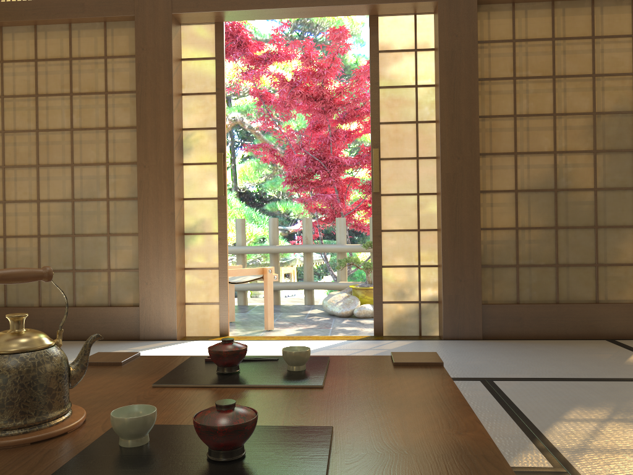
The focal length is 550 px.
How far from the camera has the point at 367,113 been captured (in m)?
6.88

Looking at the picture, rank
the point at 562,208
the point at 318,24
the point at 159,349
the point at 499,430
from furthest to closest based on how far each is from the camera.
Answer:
1. the point at 318,24
2. the point at 562,208
3. the point at 159,349
4. the point at 499,430

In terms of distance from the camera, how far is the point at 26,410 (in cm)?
95

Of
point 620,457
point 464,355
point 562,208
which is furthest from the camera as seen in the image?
point 562,208

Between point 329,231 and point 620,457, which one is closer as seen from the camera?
point 620,457

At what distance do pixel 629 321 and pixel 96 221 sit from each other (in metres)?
3.66

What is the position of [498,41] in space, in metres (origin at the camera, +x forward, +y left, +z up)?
(3.65, -1.21, 1.31)

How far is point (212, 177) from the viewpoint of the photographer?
12.8 feet

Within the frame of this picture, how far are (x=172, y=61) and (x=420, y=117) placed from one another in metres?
1.74

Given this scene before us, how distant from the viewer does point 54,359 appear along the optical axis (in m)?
1.00

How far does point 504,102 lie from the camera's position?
3.66 meters

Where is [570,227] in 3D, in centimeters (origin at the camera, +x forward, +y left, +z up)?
(362, -168, 7)

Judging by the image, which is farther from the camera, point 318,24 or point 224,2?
point 318,24

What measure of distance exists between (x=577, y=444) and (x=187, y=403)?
132 cm

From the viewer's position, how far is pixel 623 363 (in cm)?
285

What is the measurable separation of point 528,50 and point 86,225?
326cm

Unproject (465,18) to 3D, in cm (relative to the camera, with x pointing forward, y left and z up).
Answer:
(358, -97, 143)

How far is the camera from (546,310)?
359 cm

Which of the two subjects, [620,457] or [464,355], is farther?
[464,355]

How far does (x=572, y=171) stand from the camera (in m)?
3.62

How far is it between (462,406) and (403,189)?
282 cm

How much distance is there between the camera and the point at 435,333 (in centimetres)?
380

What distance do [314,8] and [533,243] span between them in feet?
7.03
